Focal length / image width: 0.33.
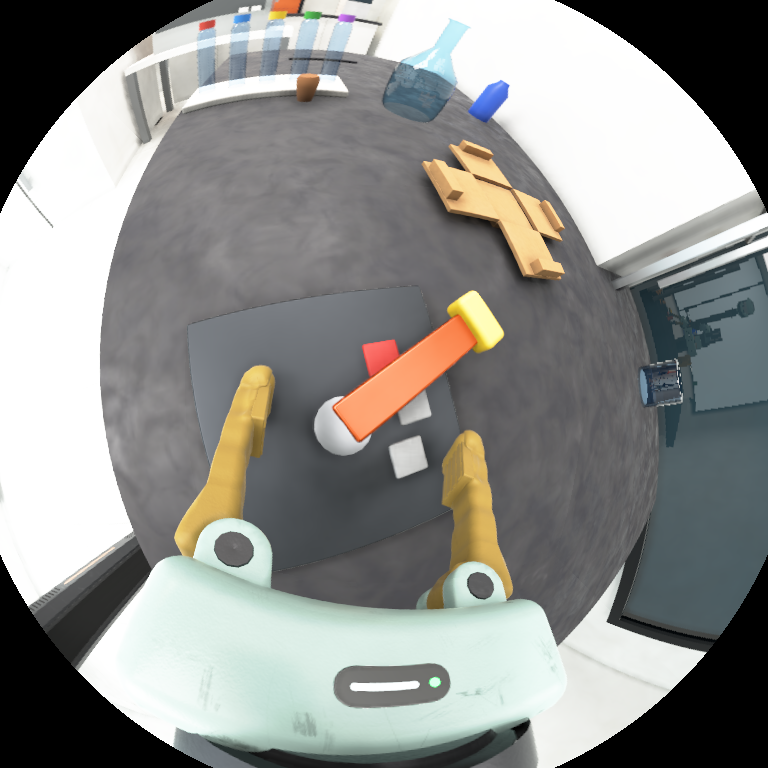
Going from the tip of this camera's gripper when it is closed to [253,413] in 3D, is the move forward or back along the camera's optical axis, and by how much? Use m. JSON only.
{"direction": "back", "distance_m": 0.046}

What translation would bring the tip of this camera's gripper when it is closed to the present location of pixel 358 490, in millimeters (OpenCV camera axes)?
(-5, 42, 5)

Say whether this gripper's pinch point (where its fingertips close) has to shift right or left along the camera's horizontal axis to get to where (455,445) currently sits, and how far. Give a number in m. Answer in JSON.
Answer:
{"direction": "right", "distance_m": 0.049}

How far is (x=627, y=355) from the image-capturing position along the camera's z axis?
0.338m

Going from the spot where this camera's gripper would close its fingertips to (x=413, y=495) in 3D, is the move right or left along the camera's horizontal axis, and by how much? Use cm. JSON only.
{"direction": "right", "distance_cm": 2.9}

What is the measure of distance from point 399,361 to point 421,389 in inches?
0.72

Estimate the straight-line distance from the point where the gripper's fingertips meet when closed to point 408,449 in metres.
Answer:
0.035

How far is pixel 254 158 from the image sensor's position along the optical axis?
0.508 feet

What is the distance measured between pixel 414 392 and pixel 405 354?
2.0cm

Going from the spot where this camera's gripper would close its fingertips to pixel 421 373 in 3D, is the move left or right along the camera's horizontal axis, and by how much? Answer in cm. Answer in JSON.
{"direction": "right", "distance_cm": 2.9}

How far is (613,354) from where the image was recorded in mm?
305

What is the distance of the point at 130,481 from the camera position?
0.099m

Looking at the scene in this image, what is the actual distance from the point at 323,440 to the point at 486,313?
4.62 inches

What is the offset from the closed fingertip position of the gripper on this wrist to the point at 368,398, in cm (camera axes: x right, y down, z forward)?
(0.3, -1.4, -1.5)

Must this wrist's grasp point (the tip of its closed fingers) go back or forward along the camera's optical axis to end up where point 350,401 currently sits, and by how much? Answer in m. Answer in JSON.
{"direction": "back", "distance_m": 0.018}

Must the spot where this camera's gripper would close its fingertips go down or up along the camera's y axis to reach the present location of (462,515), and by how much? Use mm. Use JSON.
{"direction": "down", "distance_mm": 34}

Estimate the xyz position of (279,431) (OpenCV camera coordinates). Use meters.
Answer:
(-0.058, 0.026, 0.130)

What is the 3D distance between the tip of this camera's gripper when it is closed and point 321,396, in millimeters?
29

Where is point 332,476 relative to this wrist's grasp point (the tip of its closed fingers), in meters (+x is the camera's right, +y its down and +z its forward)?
(-0.019, 0.032, 0.002)

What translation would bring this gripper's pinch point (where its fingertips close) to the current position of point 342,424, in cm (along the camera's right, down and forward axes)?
(-0.9, -0.2, -2.0)
